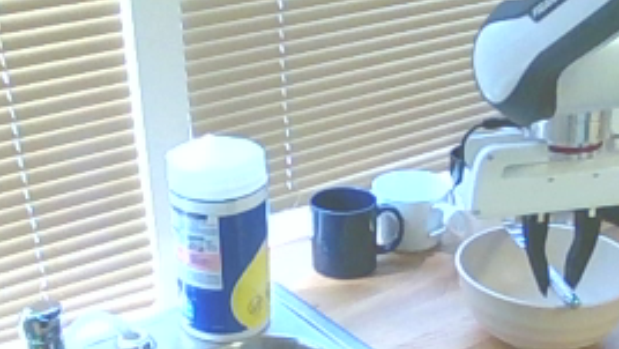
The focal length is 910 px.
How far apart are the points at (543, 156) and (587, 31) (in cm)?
25.4
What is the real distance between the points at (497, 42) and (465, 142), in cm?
16.9
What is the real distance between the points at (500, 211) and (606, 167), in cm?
10.7
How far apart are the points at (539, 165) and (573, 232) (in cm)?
9.7
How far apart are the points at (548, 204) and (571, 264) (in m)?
0.09
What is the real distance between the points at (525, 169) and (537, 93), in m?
0.18
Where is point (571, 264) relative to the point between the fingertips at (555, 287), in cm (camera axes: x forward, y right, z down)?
-0.7, 1.4, -2.4
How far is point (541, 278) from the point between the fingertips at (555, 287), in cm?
2.9
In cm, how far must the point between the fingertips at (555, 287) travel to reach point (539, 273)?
3.4
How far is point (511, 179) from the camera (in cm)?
86.1
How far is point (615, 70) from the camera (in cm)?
69.8
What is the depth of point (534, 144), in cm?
84.9
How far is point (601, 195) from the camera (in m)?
0.88
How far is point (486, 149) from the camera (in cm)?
84.7
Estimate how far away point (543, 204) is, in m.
0.87
